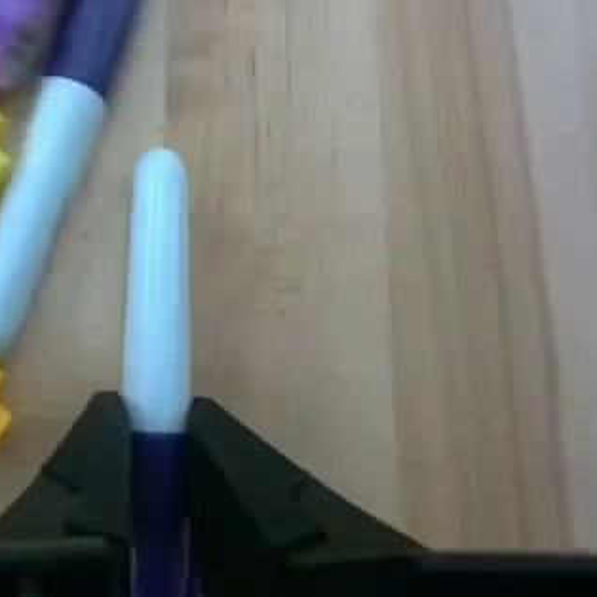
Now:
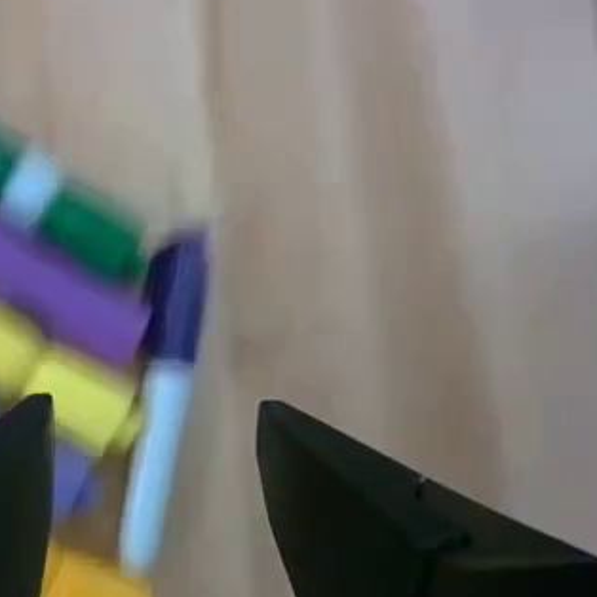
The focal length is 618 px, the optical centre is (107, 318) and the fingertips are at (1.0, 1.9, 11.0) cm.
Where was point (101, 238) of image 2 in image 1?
out of view
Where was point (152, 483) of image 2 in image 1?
[18, 249]
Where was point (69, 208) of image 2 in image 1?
out of view
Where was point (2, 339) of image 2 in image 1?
out of view
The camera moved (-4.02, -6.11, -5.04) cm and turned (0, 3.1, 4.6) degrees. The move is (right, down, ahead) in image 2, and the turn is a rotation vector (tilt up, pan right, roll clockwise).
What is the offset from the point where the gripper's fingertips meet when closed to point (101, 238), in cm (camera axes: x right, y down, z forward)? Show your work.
Match in image 1: out of view, so can't triangulate
Estimated depth ≈ 15.7 cm
Right of the camera = (x - centre x) · depth / focal length = (101 - 107) · 15.7 / 618 = -0.2 cm
Down from the camera = (y - centre y) · depth / focal length = (238 - 318) · 15.7 / 618 = -2.0 cm
Offset = (right, down, depth) - fingertips = (-0.2, -2.0, 15.7) - (1.0, 1.9, 11.0) = (-1.2, -3.9, 4.7) cm
If I closed now, would that point be between the fingertips? no
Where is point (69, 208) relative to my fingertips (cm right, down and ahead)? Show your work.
Match in image 1: out of view, so can't triangulate
Estimated depth ≈ 15.6 cm
Right of the camera = (x - centre x) · depth / focal length = (69 - 107) · 15.6 / 618 = -1.0 cm
Down from the camera = (y - centre y) · depth / focal length = (208 - 318) · 15.6 / 618 = -2.8 cm
Offset = (right, down, depth) - fingertips = (-1.0, -2.8, 15.6) - (1.0, 1.9, 11.0) = (-2.0, -4.7, 4.6) cm
If I closed now, would that point be between the fingertips? no
